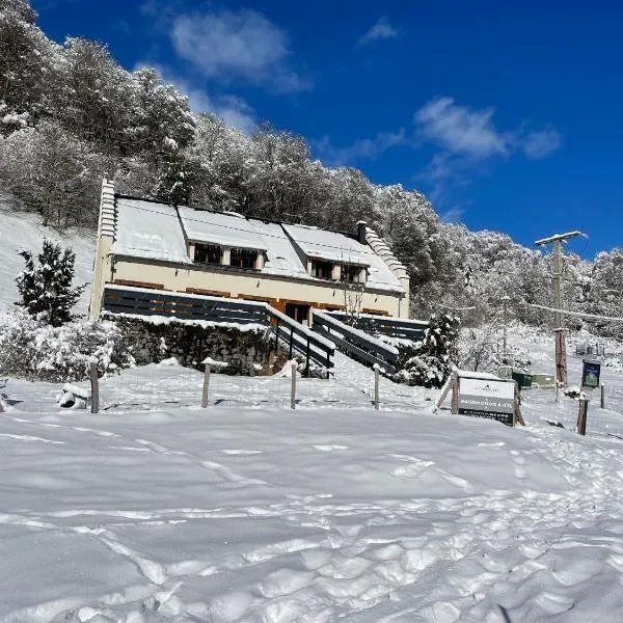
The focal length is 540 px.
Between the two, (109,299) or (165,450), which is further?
(109,299)

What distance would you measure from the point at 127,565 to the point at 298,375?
1553cm

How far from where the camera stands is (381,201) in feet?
189

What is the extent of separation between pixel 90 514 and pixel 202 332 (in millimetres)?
14825

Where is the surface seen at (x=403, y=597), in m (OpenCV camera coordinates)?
(0.69, 2.16, 4.08)

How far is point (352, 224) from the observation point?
53.8m

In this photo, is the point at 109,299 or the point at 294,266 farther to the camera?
the point at 294,266

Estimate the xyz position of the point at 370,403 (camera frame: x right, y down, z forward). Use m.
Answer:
(1.72, 2.69, 15.84)

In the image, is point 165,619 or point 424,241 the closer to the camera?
point 165,619

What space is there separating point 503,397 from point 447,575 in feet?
35.4

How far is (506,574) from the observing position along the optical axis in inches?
186

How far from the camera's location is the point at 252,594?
3836 mm

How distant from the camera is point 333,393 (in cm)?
1708

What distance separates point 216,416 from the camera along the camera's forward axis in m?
11.2

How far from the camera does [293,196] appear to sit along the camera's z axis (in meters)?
53.3

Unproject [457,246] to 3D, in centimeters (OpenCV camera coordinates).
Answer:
(1969, -876, 7294)

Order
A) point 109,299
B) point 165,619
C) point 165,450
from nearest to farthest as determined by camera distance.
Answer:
1. point 165,619
2. point 165,450
3. point 109,299

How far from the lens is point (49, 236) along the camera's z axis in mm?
37844

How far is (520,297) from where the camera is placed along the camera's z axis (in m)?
71.8

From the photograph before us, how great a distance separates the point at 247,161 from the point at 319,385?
40072mm

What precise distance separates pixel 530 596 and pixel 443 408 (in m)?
11.2

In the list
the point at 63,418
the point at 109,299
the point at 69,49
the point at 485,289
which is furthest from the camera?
the point at 485,289

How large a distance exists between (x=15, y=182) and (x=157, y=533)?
43374 millimetres
